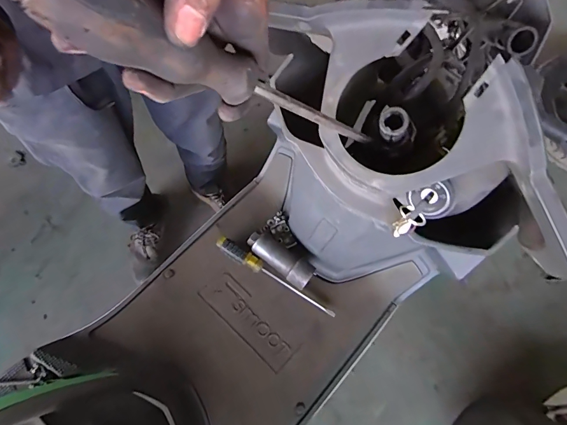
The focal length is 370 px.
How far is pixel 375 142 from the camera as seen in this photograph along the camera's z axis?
36.5 centimetres

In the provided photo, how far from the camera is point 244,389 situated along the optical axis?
66.6cm

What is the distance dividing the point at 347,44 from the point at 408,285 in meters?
0.58

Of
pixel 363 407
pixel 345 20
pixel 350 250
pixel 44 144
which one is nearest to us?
pixel 345 20

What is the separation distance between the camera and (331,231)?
66.6cm

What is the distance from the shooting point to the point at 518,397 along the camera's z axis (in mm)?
1050

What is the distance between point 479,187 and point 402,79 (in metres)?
0.14

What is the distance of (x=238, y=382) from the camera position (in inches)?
26.34

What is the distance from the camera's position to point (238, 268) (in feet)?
2.51

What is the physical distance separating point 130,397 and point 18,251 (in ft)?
2.63

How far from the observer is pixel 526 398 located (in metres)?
1.05

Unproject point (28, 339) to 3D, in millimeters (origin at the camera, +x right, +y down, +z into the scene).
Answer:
(-724, 361, 1030)

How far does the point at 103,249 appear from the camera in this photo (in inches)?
44.77

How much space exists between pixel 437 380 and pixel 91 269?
1061mm

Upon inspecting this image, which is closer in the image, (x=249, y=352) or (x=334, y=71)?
(x=334, y=71)

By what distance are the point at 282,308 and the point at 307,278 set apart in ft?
0.26

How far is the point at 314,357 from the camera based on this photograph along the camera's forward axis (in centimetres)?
71.9

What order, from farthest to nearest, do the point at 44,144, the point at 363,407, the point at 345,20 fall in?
the point at 363,407 > the point at 44,144 > the point at 345,20

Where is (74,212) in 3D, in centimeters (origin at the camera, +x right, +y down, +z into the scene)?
(-66.6, -0.1, 115.5)

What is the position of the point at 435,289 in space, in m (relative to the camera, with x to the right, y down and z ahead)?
(0.459, 0.232, 1.136)

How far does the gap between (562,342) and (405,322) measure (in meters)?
0.47

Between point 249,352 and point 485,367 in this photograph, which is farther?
point 485,367
